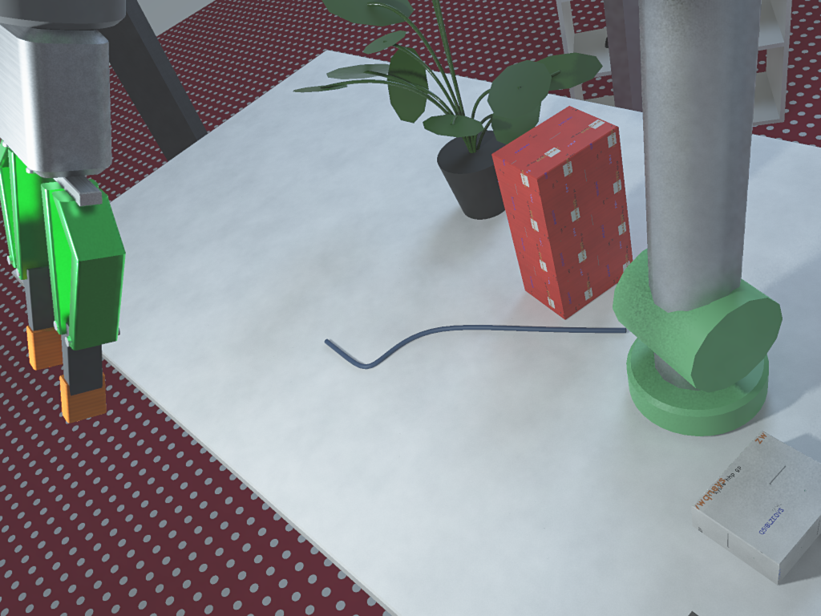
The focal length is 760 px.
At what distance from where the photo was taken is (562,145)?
0.676 meters

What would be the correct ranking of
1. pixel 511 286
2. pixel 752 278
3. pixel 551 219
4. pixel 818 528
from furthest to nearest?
pixel 511 286 → pixel 752 278 → pixel 551 219 → pixel 818 528

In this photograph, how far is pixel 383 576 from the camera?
2.056 feet

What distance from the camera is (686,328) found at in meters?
0.565

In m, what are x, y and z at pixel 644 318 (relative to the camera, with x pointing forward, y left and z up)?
(0.601, -0.186, -0.008)

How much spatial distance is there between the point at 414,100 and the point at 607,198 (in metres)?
0.282

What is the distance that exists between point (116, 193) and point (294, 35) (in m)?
1.372

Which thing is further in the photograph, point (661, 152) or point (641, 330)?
point (641, 330)

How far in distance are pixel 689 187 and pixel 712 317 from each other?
111mm

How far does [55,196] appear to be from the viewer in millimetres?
313

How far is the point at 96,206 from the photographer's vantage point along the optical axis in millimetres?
317

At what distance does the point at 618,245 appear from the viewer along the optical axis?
75.7 cm

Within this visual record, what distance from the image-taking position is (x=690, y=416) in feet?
2.023

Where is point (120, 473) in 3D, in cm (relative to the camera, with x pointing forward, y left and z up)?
(211.9, 81.3, -46.4)

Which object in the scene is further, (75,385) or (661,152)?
(661,152)

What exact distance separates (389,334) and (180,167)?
0.611m

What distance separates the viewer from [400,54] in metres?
0.893
